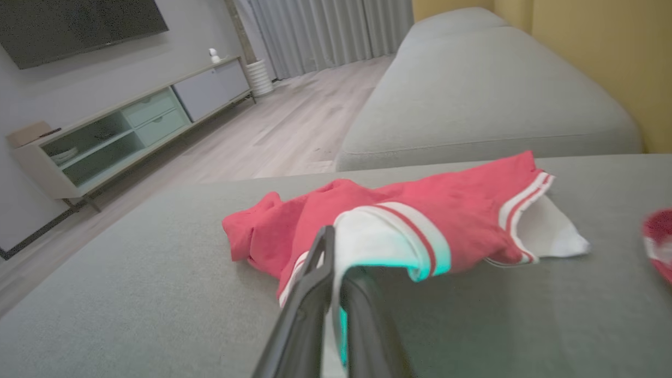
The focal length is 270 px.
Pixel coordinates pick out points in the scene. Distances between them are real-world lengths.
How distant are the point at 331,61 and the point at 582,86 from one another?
11.428 ft

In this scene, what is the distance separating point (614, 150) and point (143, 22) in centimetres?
296.6

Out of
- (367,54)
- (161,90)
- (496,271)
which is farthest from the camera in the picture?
(367,54)

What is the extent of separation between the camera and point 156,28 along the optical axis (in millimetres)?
2292

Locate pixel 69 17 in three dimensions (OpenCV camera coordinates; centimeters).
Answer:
(-175.8, -113.8, 172.8)

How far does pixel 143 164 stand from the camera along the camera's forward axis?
226.2 cm

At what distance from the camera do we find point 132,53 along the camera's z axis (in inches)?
86.40

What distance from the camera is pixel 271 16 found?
353.0cm

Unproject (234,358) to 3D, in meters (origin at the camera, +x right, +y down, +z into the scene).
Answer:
(-0.085, 0.141, 0.210)

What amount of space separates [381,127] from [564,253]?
0.448 m

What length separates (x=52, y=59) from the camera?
1.640m

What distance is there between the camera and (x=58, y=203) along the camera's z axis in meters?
1.702

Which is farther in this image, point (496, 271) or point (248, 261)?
point (248, 261)

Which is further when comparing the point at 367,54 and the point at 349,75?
the point at 367,54

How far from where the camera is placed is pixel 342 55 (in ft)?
11.703

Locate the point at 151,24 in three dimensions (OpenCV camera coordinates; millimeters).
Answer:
(-1524, -1366, 2253)

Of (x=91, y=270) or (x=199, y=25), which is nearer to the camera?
(x=91, y=270)

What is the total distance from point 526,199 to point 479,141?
11.86 inches

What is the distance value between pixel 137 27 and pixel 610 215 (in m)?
2.950

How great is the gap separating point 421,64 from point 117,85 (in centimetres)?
233.0

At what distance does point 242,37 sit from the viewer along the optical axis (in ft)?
10.056

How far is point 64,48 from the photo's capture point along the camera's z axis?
1.699 meters

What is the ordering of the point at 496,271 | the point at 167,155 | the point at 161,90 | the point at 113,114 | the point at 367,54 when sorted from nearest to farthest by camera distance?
the point at 496,271 < the point at 113,114 < the point at 161,90 < the point at 167,155 < the point at 367,54
